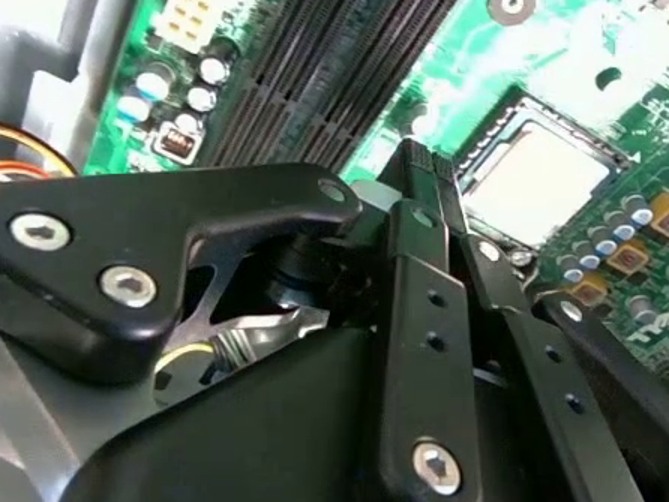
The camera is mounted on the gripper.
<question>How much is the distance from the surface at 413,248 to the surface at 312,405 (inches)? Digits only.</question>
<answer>1.7</answer>
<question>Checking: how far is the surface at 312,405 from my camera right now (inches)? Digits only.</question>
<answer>2.9</answer>
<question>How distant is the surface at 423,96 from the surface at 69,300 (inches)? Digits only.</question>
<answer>4.7</answer>
